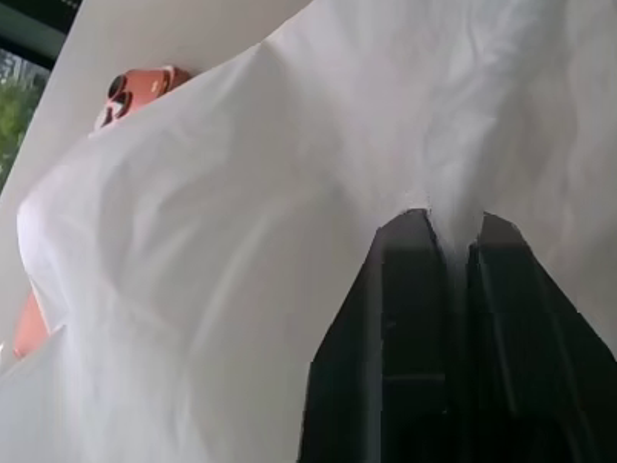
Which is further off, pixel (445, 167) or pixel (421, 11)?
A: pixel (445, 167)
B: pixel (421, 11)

B

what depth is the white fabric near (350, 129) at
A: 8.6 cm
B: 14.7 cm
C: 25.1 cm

B

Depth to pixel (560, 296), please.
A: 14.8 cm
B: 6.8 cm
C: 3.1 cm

B

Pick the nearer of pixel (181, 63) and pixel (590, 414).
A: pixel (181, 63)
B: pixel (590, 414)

B

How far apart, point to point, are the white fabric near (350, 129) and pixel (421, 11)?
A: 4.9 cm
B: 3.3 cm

B

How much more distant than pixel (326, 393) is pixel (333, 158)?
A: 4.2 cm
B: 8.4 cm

B

